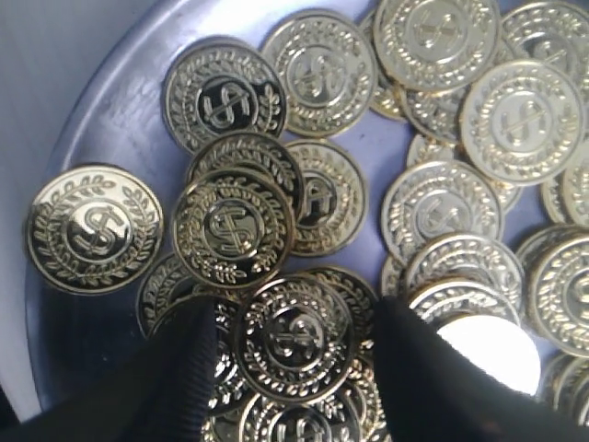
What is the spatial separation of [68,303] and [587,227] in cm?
14.2

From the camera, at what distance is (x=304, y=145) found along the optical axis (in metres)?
0.127

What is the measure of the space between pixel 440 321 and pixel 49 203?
0.344ft

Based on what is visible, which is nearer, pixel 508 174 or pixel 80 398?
pixel 80 398

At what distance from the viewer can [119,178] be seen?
0.119m

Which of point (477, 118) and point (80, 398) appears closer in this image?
point (80, 398)

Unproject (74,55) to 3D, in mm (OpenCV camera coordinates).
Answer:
(-63, -43, 132)

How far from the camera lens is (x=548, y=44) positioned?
12.3cm

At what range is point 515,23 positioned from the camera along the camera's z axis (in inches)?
4.84

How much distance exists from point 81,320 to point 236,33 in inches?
3.51

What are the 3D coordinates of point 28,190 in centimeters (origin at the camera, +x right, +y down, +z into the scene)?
(-7.7, -0.4, 13.3)

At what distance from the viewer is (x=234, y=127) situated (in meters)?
0.125

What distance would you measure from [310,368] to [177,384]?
0.046 metres

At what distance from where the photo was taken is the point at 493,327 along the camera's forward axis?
12.0 cm

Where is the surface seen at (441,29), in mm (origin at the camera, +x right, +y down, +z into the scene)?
(39, -46, 122)

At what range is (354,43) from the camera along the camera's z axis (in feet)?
0.406

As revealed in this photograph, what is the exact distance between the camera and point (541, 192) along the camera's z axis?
12.6cm

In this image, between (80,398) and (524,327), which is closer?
(80,398)

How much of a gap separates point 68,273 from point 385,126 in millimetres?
92

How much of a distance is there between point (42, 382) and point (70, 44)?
3.73 inches

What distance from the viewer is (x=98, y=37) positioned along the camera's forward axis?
0.132m
